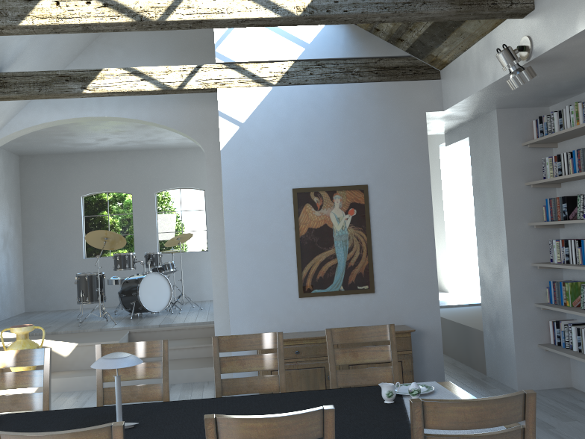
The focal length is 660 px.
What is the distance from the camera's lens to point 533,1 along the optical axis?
4.62m

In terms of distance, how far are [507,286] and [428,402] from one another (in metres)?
4.51

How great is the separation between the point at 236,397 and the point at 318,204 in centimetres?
297

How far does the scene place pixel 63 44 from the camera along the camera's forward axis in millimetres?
6882

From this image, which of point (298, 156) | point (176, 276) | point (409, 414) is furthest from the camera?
point (176, 276)

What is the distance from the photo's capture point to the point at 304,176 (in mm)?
6392

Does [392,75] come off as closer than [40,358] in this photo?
No

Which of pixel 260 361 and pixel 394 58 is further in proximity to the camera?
pixel 394 58

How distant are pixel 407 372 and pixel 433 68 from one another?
296cm

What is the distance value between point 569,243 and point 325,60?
9.36 feet

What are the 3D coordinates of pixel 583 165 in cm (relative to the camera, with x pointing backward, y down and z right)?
(-579, -47, 251)

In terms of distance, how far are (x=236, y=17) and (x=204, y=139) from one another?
3.27 meters

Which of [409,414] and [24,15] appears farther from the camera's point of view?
[24,15]

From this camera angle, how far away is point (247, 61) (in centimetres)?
638

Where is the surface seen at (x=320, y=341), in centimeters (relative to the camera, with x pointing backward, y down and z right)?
(-602, 110, 25)

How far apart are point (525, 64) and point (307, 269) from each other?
2.70 meters

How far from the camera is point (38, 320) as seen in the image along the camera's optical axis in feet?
34.8

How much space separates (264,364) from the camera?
4329 mm

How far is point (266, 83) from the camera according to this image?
640cm

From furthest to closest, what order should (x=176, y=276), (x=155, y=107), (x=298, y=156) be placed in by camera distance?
1. (x=176, y=276)
2. (x=155, y=107)
3. (x=298, y=156)

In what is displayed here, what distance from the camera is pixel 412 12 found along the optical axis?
452cm

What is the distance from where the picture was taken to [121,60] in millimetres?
7492

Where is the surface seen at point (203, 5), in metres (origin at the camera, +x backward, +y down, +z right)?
(-4.37, -1.43, -0.60)
